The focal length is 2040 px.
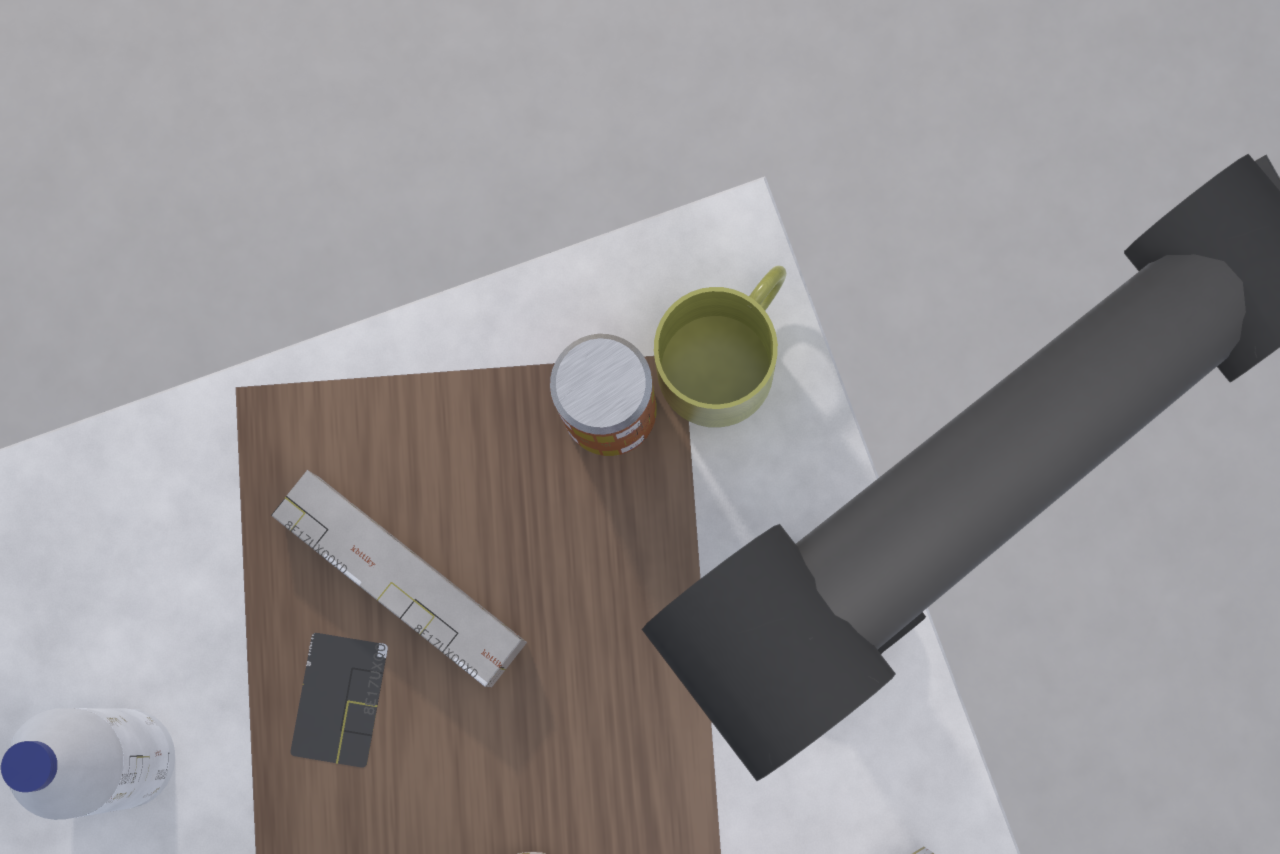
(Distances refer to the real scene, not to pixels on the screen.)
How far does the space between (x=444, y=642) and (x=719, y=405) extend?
24.5 centimetres

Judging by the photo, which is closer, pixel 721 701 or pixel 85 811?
pixel 721 701

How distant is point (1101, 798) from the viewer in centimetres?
214.0

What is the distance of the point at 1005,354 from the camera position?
2.208m

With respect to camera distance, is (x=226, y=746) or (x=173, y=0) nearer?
(x=226, y=746)

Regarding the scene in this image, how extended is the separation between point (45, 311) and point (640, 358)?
1.143 m

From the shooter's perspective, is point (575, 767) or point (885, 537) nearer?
point (885, 537)

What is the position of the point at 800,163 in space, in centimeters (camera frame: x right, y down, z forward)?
(17.6, -29.0, 224.4)

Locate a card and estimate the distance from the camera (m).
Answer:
[339,700], 1.414 m

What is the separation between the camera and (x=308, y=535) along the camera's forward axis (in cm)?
138.7

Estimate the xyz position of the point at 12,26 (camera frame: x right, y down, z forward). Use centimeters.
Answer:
(-70.6, -45.1, 229.7)

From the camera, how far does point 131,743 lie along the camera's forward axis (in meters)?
1.315

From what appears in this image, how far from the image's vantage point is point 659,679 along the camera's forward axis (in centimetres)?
140.9

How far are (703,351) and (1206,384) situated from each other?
3.106 ft

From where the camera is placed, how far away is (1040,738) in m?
2.151

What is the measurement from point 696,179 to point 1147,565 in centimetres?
64.0

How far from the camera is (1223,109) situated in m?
2.236

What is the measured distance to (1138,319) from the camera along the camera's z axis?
89.4 cm

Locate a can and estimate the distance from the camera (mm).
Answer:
(604, 394), 1314 mm
